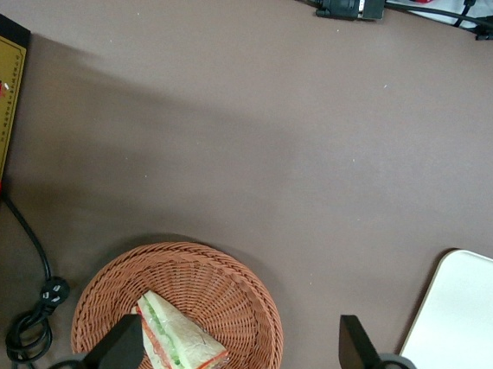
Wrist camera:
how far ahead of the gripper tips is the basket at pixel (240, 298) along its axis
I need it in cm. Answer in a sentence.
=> The fingertips would draw even with the basket at pixel (240, 298) after a forward move of 32.5 centimeters.
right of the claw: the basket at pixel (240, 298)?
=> nope
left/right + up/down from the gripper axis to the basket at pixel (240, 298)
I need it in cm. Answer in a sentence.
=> The sideways and vertical offset from the gripper's axis to the basket at pixel (240, 298) is 2.8 centimeters to the left and 13.4 centimeters down.
